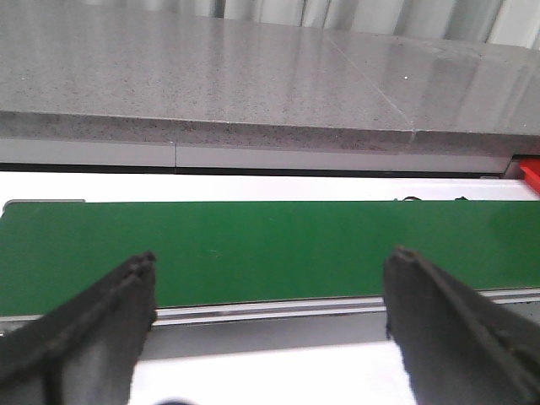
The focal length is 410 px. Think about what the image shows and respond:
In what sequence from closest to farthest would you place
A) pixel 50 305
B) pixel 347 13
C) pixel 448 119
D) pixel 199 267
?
pixel 50 305 < pixel 199 267 < pixel 448 119 < pixel 347 13

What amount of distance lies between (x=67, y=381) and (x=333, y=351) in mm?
386

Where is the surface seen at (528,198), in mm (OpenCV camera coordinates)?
(436, 25, 706)

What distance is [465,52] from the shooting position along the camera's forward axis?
45.53 inches

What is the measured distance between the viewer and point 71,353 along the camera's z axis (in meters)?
0.072

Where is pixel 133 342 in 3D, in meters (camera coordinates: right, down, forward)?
(-0.032, 0.037, 0.096)

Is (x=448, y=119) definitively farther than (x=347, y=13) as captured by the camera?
No

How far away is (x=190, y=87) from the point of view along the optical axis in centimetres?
70.1

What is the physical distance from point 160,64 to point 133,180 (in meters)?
0.267

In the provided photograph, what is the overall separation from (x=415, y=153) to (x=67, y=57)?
62.5 cm

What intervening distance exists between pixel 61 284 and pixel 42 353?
1.096 feet

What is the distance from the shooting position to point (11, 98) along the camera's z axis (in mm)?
575

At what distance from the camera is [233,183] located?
0.642m

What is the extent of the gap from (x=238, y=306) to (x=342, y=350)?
0.428ft

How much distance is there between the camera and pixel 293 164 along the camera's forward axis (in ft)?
2.231

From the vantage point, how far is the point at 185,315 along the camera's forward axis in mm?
359

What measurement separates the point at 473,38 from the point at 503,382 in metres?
1.485

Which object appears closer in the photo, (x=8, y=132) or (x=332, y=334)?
(x=332, y=334)

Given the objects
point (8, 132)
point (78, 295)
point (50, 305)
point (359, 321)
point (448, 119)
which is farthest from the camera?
point (448, 119)

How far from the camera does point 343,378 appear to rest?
397 mm

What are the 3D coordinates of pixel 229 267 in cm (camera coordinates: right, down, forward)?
(-4.0, 8.1, 40.1)

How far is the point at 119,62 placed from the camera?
748 mm

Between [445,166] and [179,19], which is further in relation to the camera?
[179,19]
